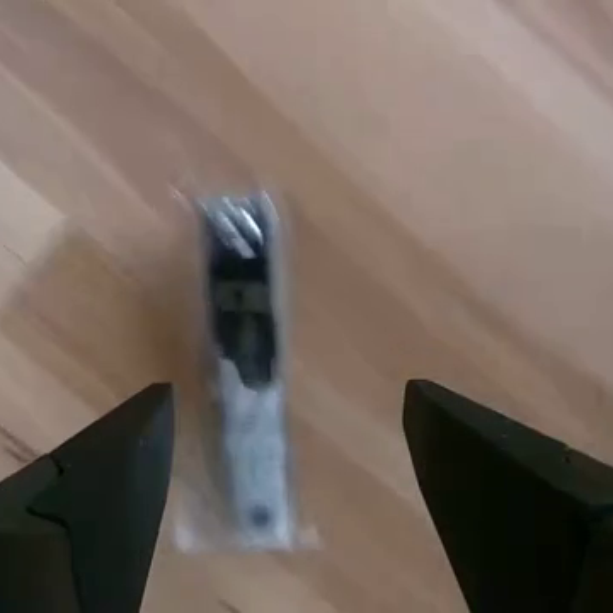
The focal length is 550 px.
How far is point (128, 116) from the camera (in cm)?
13.0
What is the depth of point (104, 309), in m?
0.136
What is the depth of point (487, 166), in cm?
13.0
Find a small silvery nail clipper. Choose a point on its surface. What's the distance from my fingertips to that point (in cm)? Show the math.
Where the fingertips would meet: pixel (299, 401), depth ≈ 10.9 cm
Small silvery nail clipper: pixel (244, 252), depth ≈ 12.6 cm
Ahead = object depth - fingertip depth = 12.6 - 10.9 = 1.7 cm
Right of the fingertips ≈ -1.1 cm
Down from the fingertips ≈ -3.1 cm
Straight-line distance = sqrt(ahead^2 + right^2 + down^2) = sqrt(1.7^2 + (-1.1)^2 + (-3.1)^2) = 3.7 cm
